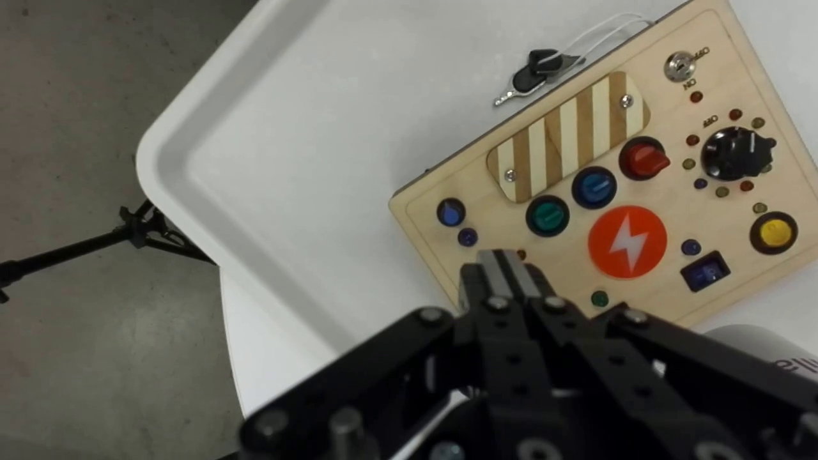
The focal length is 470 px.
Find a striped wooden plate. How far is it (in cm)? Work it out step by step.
Pixel: (589, 125)
Opposite edges: (497, 182), (639, 93)
Apparent span = sqrt((639 - 497)^2 + (182 - 93)^2) = 168 px
True span: about 8.1 cm
Depth = focal length * true span / apparent span = 470 * 8.1 / 168 = 22.7 cm
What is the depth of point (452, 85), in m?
0.273
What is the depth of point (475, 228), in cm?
25.6
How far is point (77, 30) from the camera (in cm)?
103.3
